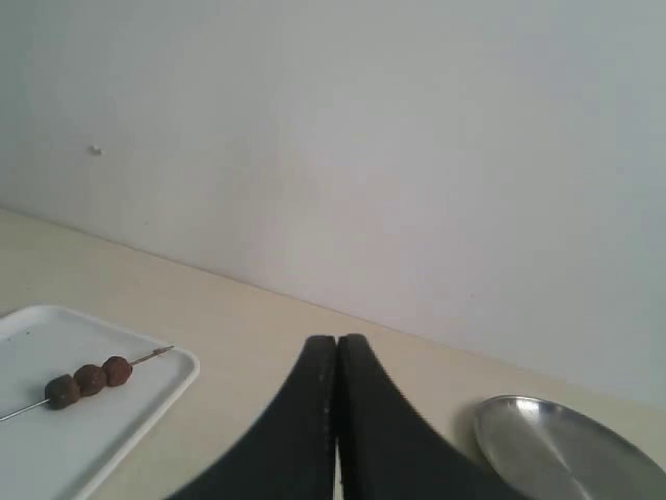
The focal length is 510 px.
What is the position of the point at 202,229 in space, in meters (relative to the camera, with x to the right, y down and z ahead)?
(-0.168, 0.000, 0.671)

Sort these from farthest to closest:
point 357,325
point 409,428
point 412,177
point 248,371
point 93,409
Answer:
1. point 357,325
2. point 412,177
3. point 248,371
4. point 93,409
5. point 409,428

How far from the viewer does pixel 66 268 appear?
607mm

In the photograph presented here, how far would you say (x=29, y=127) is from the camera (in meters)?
0.670

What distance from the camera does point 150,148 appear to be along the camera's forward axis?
0.645 m

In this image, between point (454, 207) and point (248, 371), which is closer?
point (248, 371)

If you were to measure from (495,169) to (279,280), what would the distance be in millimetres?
303

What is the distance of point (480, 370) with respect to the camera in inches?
24.58

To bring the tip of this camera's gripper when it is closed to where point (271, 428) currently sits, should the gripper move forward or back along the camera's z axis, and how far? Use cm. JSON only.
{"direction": "back", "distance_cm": 4.2}

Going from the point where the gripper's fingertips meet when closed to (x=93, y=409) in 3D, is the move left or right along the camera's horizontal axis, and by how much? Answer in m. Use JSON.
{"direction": "left", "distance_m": 0.192}

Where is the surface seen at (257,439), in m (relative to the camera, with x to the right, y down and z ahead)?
(-0.011, 0.031, 0.075)

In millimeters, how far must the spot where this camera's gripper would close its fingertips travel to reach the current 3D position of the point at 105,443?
339

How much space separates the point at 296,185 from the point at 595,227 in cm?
33.9

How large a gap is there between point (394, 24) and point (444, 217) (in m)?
0.217

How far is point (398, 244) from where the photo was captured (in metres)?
0.621

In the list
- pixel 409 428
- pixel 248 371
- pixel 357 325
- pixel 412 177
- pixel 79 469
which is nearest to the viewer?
pixel 409 428

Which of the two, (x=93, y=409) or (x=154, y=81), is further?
(x=154, y=81)

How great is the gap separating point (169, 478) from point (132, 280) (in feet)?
0.995

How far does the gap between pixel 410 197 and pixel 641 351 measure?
1.065ft

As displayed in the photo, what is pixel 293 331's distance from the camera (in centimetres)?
60.6

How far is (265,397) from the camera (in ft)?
1.579

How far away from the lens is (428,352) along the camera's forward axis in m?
0.633

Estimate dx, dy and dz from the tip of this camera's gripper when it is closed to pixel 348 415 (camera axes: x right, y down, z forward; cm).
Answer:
(0.1, -0.2, -3.2)

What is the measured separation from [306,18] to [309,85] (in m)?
0.069

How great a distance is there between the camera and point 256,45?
22.43 inches

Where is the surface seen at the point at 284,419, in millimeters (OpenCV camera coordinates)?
(-7, 30, 81)

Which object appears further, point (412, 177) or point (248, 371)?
point (412, 177)
